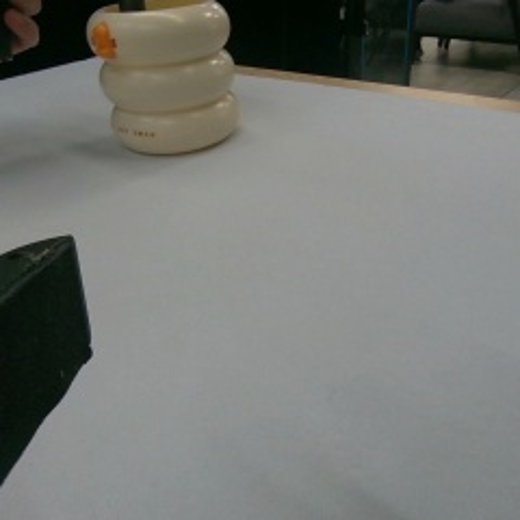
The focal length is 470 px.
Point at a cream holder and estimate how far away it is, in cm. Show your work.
Position in the image: (170, 68)
Opposite edges: (101, 83), (233, 69)
Span in the image = √((233 − 101)² + (83 − 69)²) = 133 px
Physical span ≈ 9.7 cm
Distance = focal length × physical span / span in the image = 470 × 9.7 / 133 = 34.3 cm
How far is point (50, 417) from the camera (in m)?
0.17
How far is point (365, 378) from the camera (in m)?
0.17
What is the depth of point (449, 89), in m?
2.81
